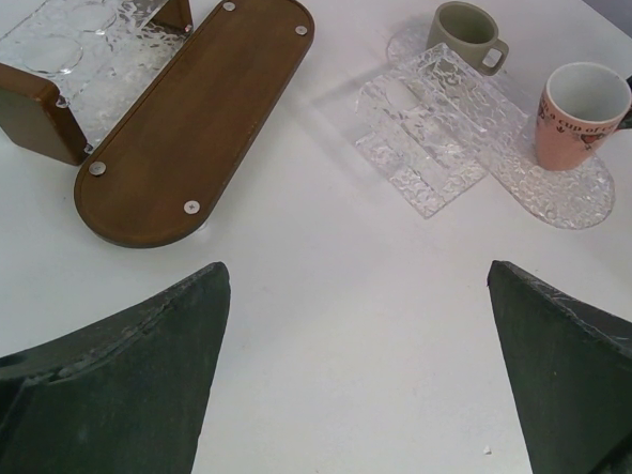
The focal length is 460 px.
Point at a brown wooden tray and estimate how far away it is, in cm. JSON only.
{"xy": [156, 173], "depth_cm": 35.0}
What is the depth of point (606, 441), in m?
0.08
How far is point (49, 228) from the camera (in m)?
0.34
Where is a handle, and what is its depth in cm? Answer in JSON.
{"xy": [499, 45], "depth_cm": 46.0}
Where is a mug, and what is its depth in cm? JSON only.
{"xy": [584, 104], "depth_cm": 40.7}
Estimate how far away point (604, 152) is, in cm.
47.8
